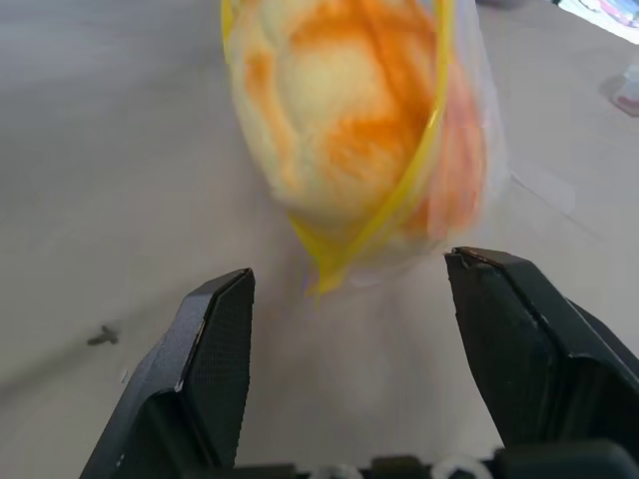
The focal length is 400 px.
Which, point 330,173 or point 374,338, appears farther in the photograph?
point 374,338

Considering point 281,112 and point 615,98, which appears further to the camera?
point 615,98

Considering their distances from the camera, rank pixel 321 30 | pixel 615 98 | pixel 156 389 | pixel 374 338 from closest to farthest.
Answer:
pixel 156 389
pixel 321 30
pixel 374 338
pixel 615 98

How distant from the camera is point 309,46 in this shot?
0.276 ft

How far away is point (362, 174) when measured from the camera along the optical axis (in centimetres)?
8.1

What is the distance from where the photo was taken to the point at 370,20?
81mm

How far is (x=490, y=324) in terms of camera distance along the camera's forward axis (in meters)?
0.077

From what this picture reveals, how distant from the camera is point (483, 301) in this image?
0.080m

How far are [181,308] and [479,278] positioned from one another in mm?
61

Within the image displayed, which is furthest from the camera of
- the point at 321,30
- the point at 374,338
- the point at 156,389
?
the point at 374,338

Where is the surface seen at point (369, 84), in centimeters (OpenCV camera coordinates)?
(1.1, -3.1, 8.0)

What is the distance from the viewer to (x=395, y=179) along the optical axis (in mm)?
81

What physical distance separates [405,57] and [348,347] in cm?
8.3

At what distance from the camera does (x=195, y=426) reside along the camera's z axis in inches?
2.44

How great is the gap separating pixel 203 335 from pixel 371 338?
0.069 metres

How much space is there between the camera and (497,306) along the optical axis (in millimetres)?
74

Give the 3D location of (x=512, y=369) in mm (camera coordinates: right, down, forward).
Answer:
(35, 23, 70)

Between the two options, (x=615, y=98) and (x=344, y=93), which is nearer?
(x=344, y=93)

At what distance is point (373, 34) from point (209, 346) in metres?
0.069

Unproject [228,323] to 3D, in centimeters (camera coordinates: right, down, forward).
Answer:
(-1.8, 1.7, 8.1)

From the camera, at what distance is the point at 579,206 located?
0.726 feet

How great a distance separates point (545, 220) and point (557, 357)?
0.169 metres
